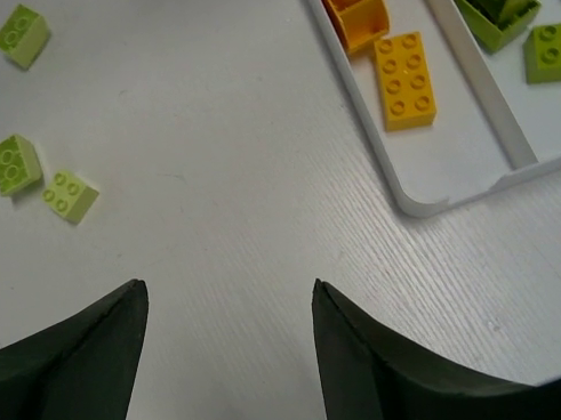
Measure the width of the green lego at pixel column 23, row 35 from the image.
About 0.039 m.
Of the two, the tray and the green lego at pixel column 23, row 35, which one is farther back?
The green lego.
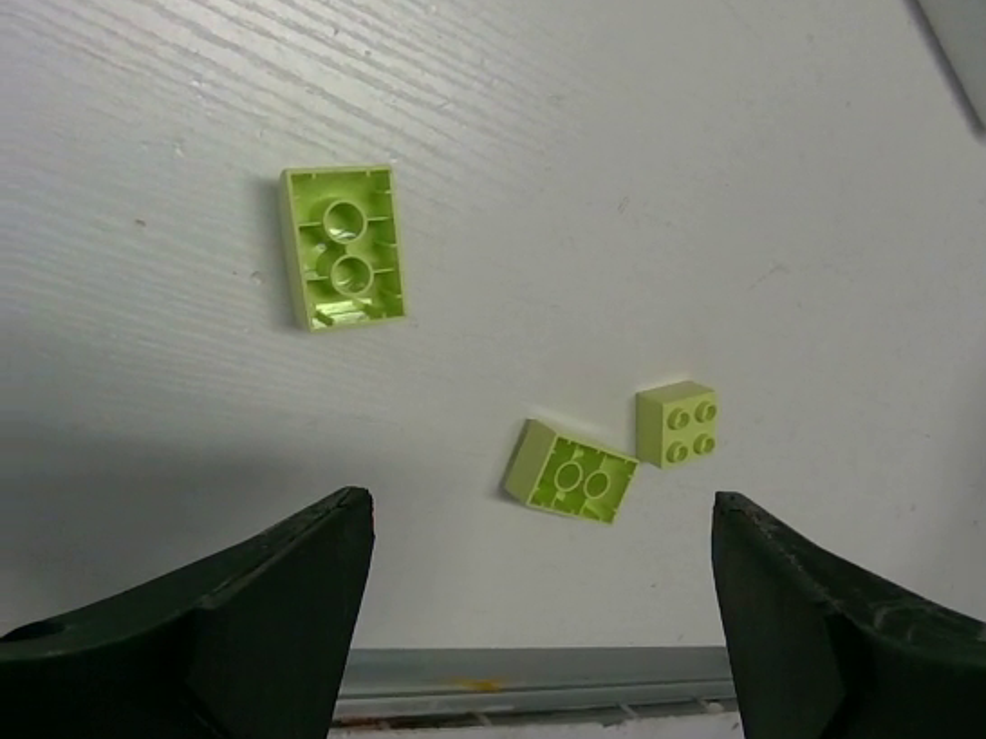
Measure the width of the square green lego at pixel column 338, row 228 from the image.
About 0.033 m.
